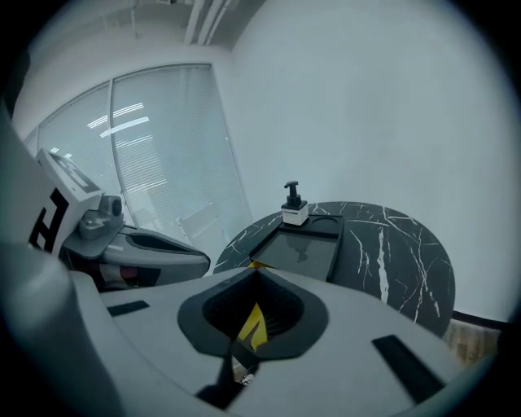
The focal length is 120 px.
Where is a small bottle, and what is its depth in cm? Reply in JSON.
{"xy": [295, 213], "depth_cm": 37.2}
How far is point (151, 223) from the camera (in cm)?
86.4
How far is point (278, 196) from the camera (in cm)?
108.2
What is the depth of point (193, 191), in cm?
106.7
